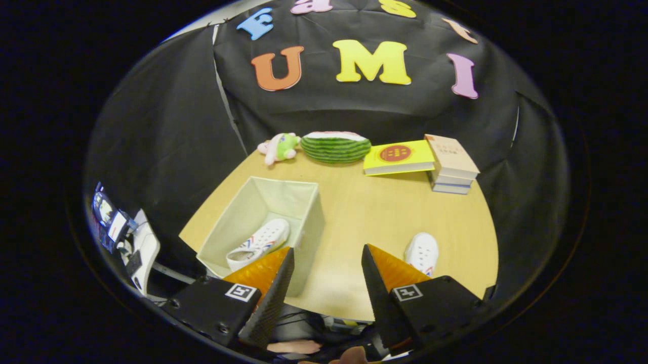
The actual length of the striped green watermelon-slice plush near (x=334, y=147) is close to 28.5 cm.
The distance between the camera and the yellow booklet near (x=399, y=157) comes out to 56.6 cm.
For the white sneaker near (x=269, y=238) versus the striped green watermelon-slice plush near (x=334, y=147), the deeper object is the striped green watermelon-slice plush.
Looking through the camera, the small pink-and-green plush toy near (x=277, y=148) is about 67.9 cm away.
